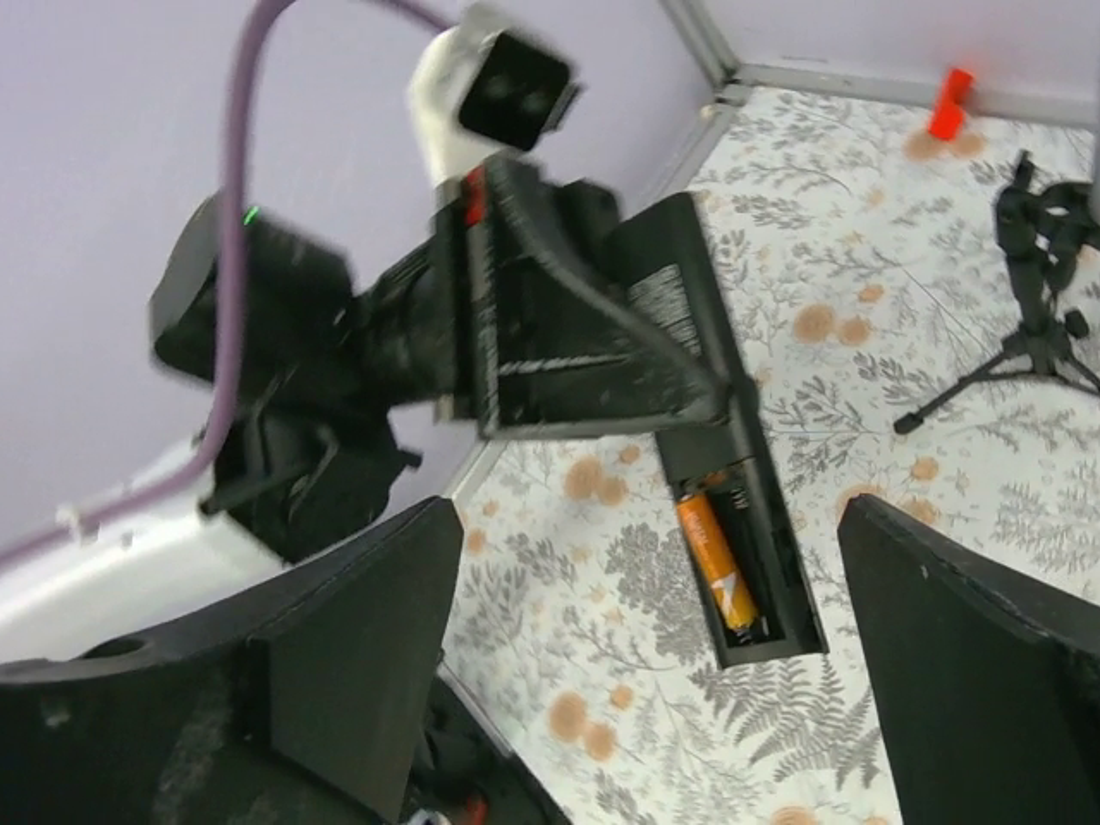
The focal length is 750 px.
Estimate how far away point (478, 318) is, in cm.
25.8
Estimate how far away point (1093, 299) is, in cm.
54.8
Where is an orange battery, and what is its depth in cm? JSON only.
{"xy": [693, 507], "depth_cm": 23.0}
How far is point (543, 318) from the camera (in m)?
0.260
